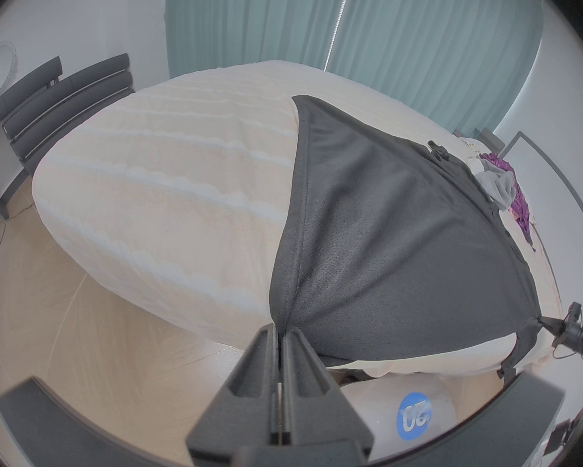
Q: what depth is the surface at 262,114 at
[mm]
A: 256 millimeters
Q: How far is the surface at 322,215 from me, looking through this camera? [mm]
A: 143 millimeters
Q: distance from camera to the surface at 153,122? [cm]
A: 19.5 centimeters
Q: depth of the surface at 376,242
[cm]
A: 14.2 centimeters
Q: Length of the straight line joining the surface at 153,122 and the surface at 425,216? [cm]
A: 38.9 centimeters
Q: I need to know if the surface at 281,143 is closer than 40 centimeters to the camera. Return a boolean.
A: true
